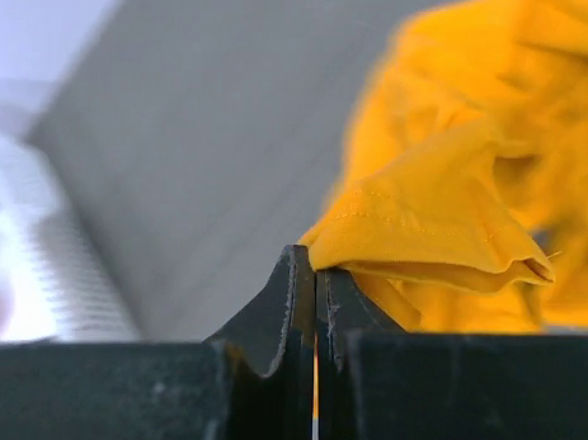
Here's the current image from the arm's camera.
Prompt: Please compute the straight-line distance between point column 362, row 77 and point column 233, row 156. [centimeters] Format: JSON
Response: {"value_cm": 13.4}

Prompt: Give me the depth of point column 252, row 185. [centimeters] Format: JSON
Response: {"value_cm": 42.8}

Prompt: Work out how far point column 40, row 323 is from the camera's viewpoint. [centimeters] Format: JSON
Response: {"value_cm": 43.4}

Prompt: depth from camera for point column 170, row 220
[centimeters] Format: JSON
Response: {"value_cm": 47.4}

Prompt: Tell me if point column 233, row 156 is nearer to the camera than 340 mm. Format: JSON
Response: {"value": false}

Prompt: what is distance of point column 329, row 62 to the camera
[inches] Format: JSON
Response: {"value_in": 15.6}

